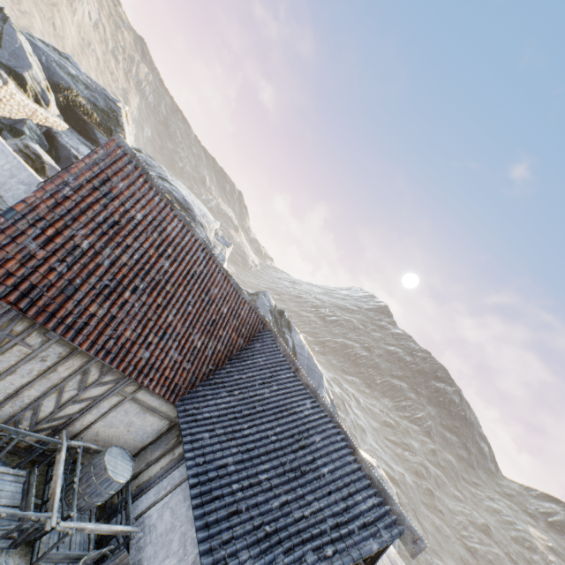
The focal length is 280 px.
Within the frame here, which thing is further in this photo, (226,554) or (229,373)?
(229,373)

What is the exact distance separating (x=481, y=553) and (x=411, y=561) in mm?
25971

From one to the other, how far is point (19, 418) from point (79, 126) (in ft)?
72.6

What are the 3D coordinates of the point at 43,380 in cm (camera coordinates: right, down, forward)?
(-491, 201, 581)

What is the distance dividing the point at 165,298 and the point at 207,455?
389cm

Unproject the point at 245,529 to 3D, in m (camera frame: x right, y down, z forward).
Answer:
(-0.68, 4.60, 5.27)

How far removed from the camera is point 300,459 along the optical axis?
6711 millimetres

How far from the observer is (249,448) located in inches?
264

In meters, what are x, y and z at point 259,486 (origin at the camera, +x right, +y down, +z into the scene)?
(-0.50, 4.36, 6.02)

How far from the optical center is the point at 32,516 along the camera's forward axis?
15.9 ft

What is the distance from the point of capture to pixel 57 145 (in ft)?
53.7

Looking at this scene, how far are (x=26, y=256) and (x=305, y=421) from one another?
717 cm

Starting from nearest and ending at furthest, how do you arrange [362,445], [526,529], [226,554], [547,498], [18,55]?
[226,554] → [18,55] → [362,445] → [526,529] → [547,498]

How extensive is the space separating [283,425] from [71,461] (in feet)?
16.2

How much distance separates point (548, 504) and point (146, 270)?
119 metres

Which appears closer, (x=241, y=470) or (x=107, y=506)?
(x=241, y=470)

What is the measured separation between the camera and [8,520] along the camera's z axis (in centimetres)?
534

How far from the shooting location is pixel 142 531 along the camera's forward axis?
6.49 metres

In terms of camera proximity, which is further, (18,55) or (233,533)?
(18,55)

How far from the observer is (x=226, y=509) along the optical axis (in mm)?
5527

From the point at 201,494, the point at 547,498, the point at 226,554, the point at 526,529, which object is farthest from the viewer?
the point at 547,498

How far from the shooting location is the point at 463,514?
2103 inches

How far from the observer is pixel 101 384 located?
639cm
